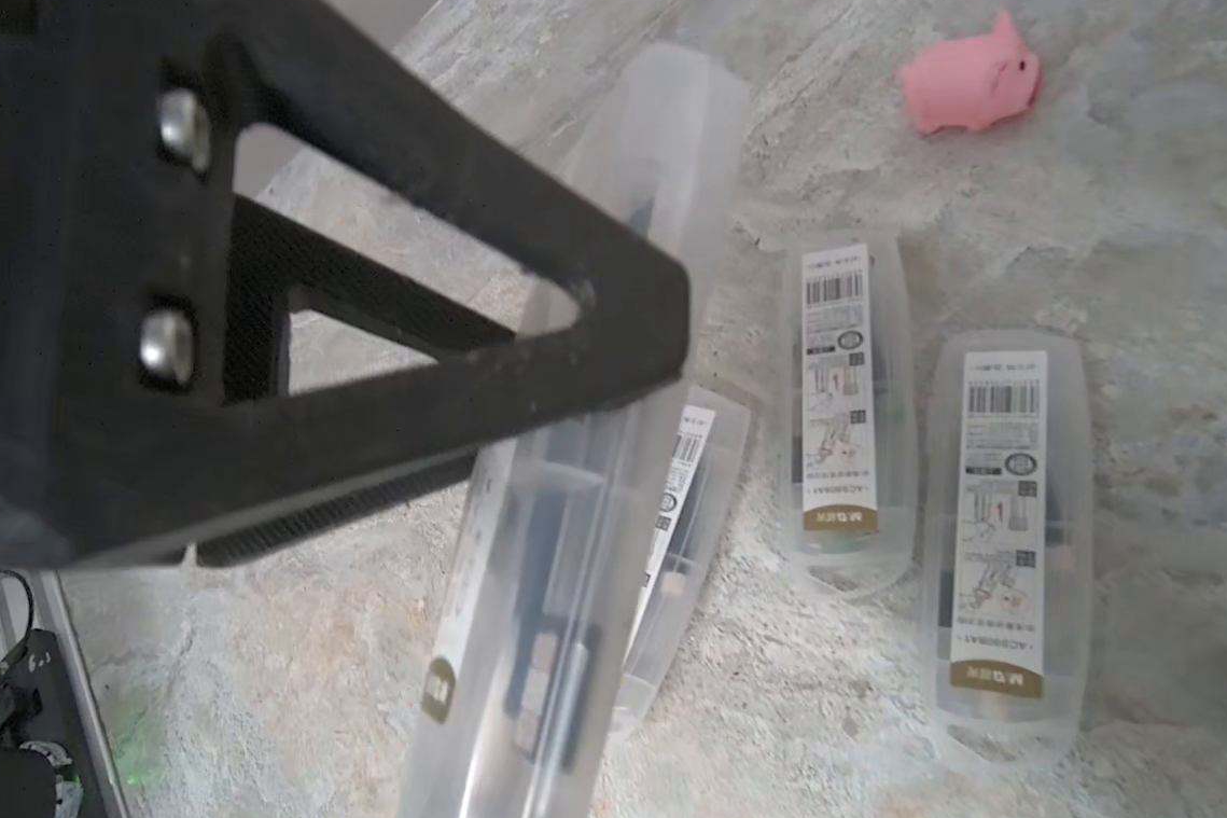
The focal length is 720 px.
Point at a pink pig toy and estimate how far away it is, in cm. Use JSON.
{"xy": [972, 83], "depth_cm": 28.9}
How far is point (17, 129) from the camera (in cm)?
6.4
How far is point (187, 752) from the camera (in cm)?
37.1
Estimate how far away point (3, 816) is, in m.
0.349
